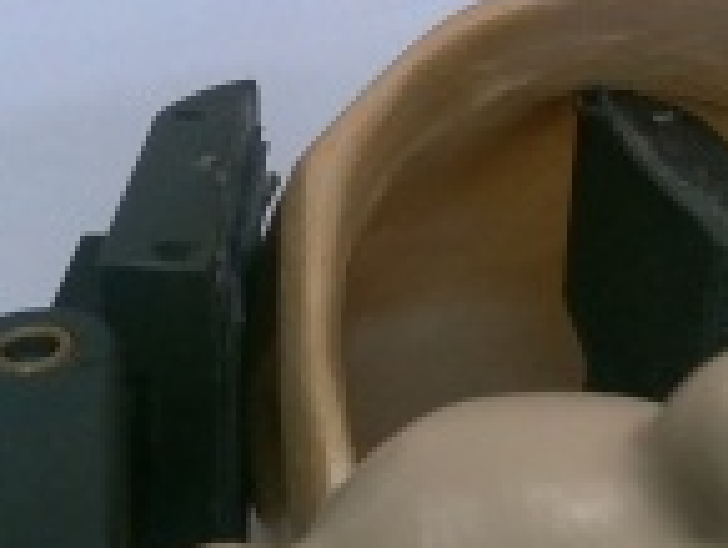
What's the distance to point (27,87) from the camera position? Use a full sentence.
=> The depth at point (27,87) is 18.3cm.
Are the camera and point (298,7) less than 50cm apart? Write 1 for yes and 0 for no.
=> 1
What distance separates point (27,87) from point (97,178)? Use a full sentence.
=> The real-world distance between point (27,87) and point (97,178) is approximately 2.3cm.
Estimate depth: point (12,279). Use a full sentence.
=> In camera coordinates, point (12,279) has a depth of 16.6cm.
